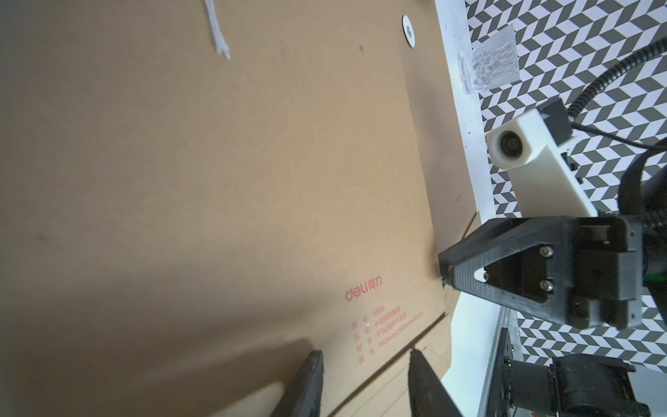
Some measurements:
### In terms of depth, which comes first from the camera: the spot at (95, 83) or the spot at (265, 386)?
spot at (95, 83)

### Distance of the spot at (95, 83) relative to the spot at (370, 25), in cm?
15.1

### Looking at this photo, what's the depth of the spot at (370, 25), in cm?
15.2

### Relative to the camera, is the spot at (317, 327) nearer than the spot at (304, 393)? (yes/no)
no

### How far away does the spot at (247, 166) sit from the point where this was shot, in cm?
8.1

### Estimate how far the spot at (304, 393) lies from the spot at (247, 166) in the physical scene. (in cm)
7.0

### how about the spot at (418, 107), is it farther than 10 cm from the camera
(yes/no)
yes

